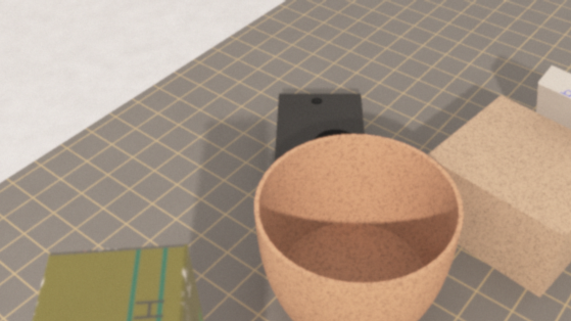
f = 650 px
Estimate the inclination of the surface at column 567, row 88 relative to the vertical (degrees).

68

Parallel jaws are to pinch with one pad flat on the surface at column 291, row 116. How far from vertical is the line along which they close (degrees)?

0

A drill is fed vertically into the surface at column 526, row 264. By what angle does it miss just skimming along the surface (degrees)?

0

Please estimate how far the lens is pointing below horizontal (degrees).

43

